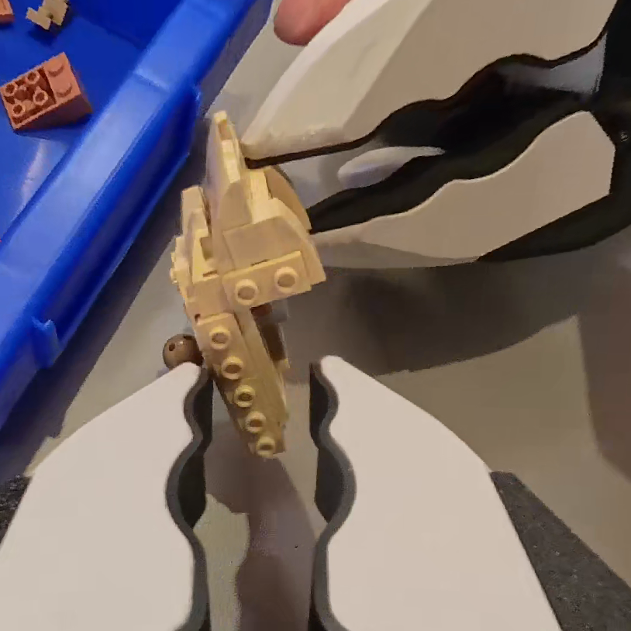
Prompt: Please compare the grey table @ 568,395 and the blue bin @ 86,194 and say which is nearer to the camera.
Response: It looks like the blue bin is nearer.

Prompt: For my depth test, please say which of the spot at 612,561 and the small tan brick assembly @ 249,251 is the farther object.
Response: Probably the spot at 612,561.

Prompt: how far away is the spot at 509,122 from the camera in this shot
Response: 17.0 cm.

